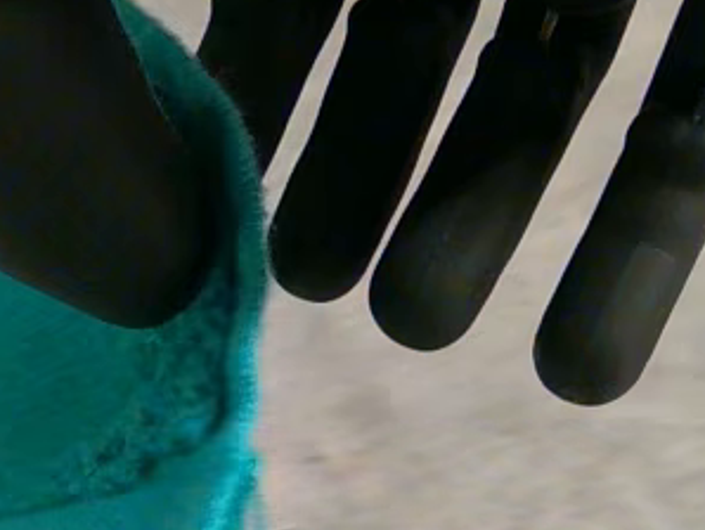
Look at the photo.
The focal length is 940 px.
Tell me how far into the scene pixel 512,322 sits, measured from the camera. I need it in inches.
26.0 in
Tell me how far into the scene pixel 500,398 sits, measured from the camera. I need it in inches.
26.2 in
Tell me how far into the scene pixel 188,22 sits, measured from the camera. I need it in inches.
27.1 in
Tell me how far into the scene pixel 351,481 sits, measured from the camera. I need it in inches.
27.2 in
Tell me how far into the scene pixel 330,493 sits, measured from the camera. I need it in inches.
27.4 in
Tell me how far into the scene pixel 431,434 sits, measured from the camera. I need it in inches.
26.7 in
